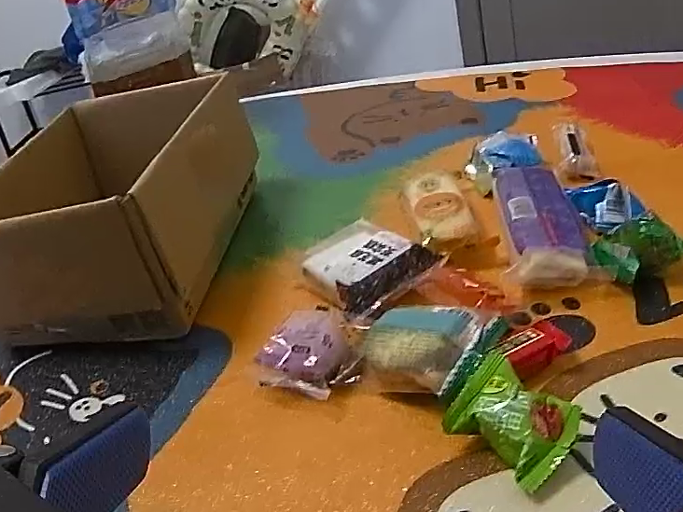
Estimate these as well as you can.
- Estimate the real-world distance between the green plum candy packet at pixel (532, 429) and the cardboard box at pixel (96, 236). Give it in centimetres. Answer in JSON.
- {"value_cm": 24.9}
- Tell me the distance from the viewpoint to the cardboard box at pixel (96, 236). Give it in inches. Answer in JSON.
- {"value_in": 14.4}
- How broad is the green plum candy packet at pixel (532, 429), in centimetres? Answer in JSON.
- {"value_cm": 4.0}
